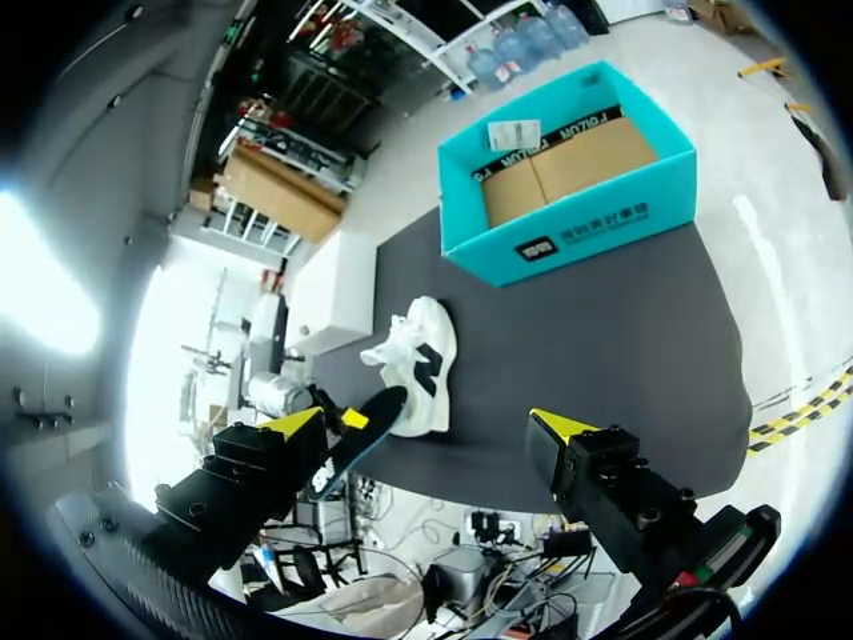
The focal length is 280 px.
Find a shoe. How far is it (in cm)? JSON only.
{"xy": [416, 356], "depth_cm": 52.7}
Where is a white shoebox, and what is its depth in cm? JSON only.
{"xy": [329, 316], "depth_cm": 70.0}
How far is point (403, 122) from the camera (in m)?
3.01
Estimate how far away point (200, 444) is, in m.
2.78
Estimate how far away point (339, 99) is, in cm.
345.0
